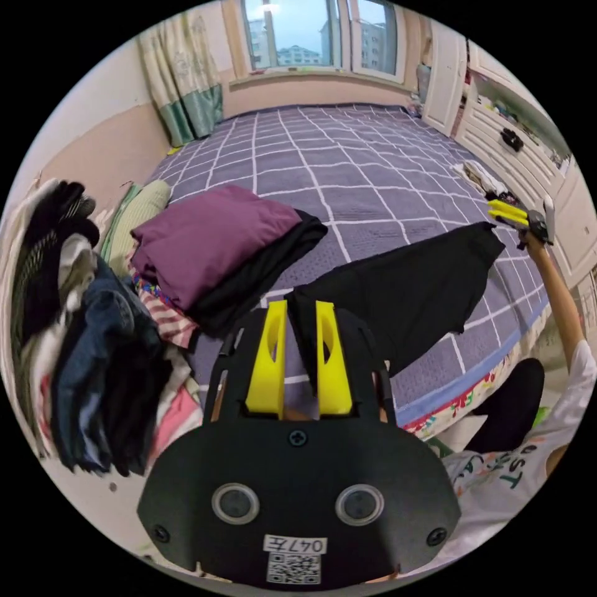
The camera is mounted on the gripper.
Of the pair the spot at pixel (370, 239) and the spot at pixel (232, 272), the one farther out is the spot at pixel (370, 239).
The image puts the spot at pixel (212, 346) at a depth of 28.0 cm.
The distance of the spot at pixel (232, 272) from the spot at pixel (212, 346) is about 13.9 cm.
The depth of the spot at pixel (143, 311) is 17.8 cm.
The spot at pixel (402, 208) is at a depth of 40.6 cm.
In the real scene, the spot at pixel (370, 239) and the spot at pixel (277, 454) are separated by 40.7 cm, point to point.
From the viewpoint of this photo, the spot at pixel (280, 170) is 48.4 cm away.
